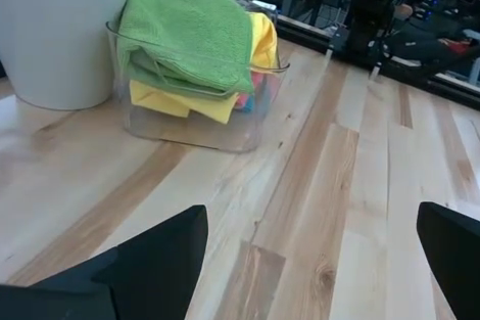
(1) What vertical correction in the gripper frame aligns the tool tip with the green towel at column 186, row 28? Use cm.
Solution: 6.8 cm up
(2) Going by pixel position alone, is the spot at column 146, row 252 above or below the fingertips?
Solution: below
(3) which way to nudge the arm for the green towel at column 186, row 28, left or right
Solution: left
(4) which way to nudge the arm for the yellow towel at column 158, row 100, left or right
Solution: left
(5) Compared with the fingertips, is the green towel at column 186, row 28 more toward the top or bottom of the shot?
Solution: top
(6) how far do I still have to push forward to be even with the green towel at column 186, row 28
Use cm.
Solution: 25.4 cm
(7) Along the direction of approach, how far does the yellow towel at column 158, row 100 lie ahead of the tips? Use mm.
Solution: 236 mm
